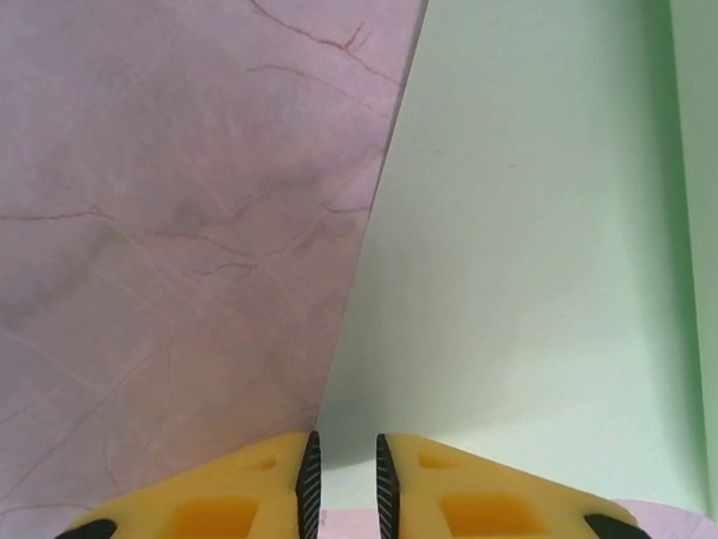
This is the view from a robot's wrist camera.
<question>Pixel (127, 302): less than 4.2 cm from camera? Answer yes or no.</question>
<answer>No.</answer>
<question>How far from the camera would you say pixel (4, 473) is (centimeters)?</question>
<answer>Depth: 8 cm.</answer>
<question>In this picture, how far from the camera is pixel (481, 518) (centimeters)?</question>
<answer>The camera is 7 cm from pixel (481, 518).</answer>
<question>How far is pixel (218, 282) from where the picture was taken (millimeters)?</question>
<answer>The depth is 78 mm.</answer>
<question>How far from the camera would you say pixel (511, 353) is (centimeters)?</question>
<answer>Its depth is about 10 cm.</answer>
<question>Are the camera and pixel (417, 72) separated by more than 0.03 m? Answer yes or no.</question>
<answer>Yes.</answer>
